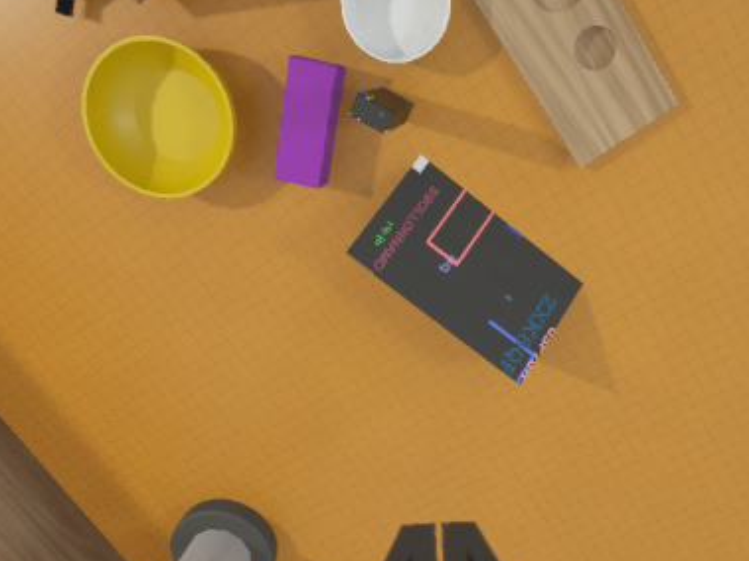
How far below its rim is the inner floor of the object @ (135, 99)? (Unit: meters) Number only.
0.03

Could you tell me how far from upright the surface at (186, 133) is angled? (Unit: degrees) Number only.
90

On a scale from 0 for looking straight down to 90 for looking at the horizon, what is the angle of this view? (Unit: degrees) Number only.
20

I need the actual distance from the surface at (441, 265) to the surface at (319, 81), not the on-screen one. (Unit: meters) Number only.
0.14

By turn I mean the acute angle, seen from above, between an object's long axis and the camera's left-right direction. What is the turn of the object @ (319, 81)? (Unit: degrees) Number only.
80

